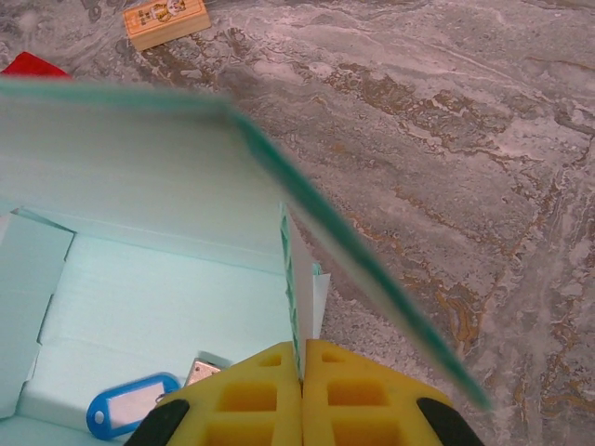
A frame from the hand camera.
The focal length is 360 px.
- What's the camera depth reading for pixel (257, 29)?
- Depth: 0.273 m.
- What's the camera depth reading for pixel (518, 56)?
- Depth: 0.247 m.
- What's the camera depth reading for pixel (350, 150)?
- Depth: 0.232 m.
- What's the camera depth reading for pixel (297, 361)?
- Depth: 0.079 m.
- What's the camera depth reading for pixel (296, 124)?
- Depth: 0.241 m.
